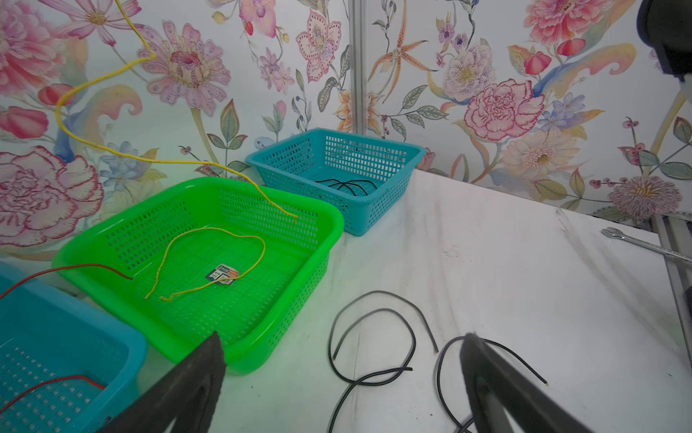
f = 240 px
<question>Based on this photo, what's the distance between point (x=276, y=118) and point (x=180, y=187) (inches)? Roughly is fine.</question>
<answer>11 in</answer>
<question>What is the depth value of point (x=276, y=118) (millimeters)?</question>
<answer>622 mm</answer>
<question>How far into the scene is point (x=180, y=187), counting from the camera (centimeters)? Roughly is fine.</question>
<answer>48 cm</answer>
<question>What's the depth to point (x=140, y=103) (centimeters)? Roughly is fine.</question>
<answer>41 cm</answer>
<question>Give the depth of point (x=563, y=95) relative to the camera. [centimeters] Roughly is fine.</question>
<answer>50 cm</answer>
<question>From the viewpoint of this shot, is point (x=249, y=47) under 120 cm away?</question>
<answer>yes</answer>
